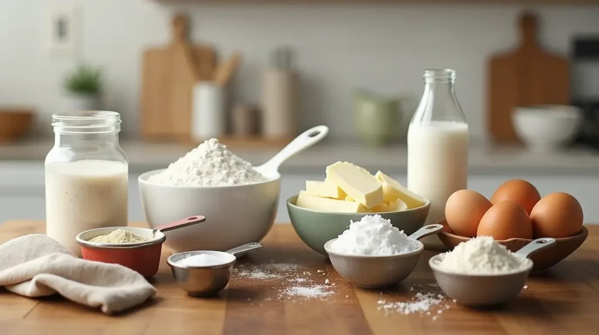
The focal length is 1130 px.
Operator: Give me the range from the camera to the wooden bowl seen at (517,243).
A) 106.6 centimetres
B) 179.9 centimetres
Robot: A
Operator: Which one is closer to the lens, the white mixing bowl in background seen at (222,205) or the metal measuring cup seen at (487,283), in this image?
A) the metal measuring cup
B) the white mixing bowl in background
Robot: A
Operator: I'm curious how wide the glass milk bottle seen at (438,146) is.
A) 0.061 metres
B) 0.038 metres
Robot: A
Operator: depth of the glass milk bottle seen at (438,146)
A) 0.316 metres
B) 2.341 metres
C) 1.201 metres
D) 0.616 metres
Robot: C
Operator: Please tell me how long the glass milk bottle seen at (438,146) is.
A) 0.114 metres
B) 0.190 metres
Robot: B
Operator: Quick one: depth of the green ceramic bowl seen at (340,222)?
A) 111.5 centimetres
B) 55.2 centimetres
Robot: A
